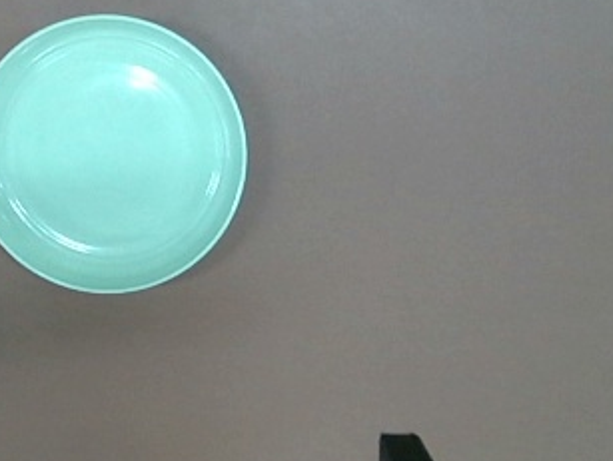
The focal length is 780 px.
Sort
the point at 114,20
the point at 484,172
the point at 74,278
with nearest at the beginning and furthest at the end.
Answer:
the point at 114,20
the point at 74,278
the point at 484,172

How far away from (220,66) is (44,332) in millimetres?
241

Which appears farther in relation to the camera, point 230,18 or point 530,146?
point 530,146

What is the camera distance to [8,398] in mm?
584

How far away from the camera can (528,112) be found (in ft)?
1.918

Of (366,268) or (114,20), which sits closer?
(114,20)

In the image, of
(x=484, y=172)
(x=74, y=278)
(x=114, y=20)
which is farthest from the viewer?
(x=484, y=172)

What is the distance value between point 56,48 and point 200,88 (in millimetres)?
107

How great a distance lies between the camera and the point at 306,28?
0.552m

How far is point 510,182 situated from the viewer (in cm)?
59.4

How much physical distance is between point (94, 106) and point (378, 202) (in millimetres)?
220

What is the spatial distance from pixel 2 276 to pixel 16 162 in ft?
0.290

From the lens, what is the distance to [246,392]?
0.604m

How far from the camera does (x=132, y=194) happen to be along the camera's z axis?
55.8 cm

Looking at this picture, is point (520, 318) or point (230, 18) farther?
point (520, 318)

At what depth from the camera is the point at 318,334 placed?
60.1cm

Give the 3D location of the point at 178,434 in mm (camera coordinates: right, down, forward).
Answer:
(-100, 158, 605)

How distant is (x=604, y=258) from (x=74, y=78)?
0.415 metres

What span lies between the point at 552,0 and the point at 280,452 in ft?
1.291

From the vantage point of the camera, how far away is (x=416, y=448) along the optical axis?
0.147 metres

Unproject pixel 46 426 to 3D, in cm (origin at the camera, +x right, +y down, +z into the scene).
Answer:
(-20.2, 15.2, 59.2)

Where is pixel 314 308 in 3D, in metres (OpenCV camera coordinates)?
(0.004, 0.058, 0.596)

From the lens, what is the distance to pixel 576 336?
62.5 centimetres
